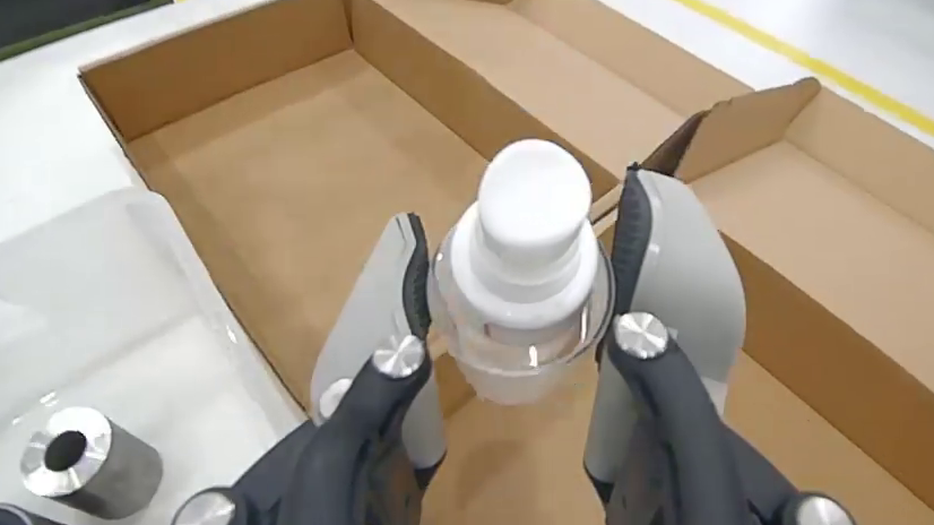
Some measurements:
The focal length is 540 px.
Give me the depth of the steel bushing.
222 millimeters
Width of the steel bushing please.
40 millimeters
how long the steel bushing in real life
60 millimeters
